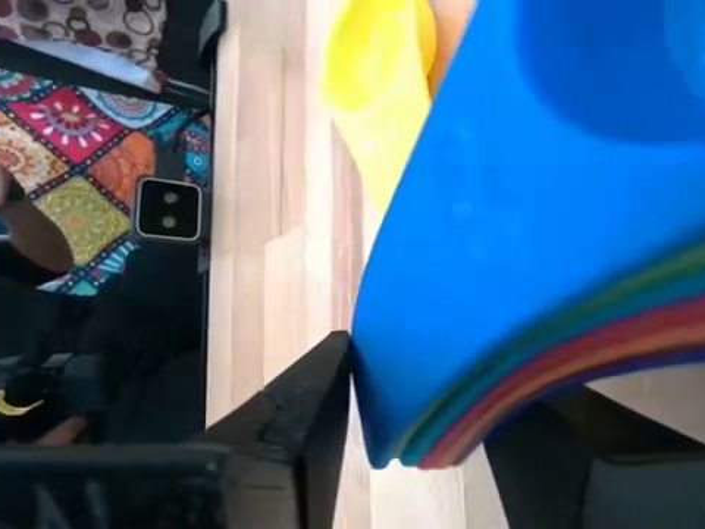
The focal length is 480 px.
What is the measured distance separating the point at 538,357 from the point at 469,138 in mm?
31

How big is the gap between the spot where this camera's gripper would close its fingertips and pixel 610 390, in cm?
5.0

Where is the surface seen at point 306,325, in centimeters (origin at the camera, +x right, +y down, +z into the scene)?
(-2.2, 3.0, 23.0)

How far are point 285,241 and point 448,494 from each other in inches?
6.00

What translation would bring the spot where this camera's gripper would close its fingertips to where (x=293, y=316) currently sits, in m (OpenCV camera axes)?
(-0.043, 0.007, 0.133)

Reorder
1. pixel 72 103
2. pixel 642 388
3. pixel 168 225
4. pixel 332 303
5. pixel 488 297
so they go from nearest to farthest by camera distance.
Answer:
1. pixel 488 297
2. pixel 642 388
3. pixel 332 303
4. pixel 168 225
5. pixel 72 103

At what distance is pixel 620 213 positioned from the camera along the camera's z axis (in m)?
0.05

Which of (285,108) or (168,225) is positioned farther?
(168,225)

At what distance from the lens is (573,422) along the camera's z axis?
6.3 centimetres

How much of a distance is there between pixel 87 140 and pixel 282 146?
1.93 m

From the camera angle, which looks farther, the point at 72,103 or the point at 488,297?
the point at 72,103

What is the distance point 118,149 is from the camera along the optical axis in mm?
1921

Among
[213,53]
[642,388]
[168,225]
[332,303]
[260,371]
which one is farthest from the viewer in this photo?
[213,53]

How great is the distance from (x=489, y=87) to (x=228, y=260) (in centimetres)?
28.2

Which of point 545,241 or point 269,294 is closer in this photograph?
point 545,241

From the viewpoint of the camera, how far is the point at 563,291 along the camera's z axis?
0.05 meters

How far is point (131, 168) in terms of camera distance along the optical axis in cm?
191.8

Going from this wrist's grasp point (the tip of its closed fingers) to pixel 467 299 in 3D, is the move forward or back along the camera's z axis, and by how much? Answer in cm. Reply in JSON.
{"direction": "back", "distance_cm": 4.2}

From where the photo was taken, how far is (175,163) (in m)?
0.36

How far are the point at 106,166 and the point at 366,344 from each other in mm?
2064

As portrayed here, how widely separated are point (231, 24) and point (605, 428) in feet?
1.28

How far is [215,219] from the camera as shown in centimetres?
35.3

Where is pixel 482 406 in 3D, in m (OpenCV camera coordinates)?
(0.020, 0.022, 0.074)

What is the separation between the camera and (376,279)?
3.37 inches

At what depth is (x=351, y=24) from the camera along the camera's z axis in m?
0.19

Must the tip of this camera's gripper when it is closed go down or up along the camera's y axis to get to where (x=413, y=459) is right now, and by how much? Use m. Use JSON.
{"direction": "down", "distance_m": 0.018}

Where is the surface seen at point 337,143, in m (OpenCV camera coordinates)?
(-0.007, -0.057, 0.223)
